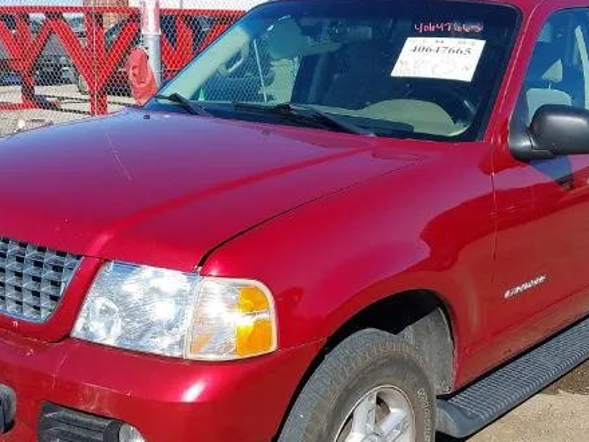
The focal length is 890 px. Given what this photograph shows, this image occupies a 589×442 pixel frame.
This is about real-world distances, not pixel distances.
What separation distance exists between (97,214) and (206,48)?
2078mm

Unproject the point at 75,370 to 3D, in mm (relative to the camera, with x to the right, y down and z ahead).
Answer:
(-601, 410, 2420)

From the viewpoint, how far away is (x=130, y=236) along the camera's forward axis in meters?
2.46

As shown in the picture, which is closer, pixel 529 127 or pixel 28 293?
pixel 28 293

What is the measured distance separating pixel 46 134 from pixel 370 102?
1.31m

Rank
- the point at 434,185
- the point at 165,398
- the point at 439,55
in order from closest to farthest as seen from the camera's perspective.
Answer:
the point at 165,398 → the point at 434,185 → the point at 439,55

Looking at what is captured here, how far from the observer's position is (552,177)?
3.51 meters

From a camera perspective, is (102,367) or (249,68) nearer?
(102,367)

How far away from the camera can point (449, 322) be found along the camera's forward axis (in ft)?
10.4

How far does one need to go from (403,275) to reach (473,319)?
0.56 metres

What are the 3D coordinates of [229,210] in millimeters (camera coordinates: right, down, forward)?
(-188, -28, 2576)

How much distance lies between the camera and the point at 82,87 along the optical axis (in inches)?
668

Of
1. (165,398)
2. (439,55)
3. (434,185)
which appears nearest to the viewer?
(165,398)

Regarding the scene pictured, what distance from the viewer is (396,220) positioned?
9.22 ft

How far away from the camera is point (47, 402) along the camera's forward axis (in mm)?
2479

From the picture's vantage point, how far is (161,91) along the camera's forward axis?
4260mm

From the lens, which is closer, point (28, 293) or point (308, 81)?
point (28, 293)

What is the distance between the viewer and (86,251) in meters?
2.46

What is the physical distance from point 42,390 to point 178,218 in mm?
613

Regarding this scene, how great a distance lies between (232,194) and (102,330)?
1.85ft

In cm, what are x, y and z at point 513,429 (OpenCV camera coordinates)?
(102, 97, 407)

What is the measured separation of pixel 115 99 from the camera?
15732mm

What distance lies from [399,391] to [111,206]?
114 centimetres
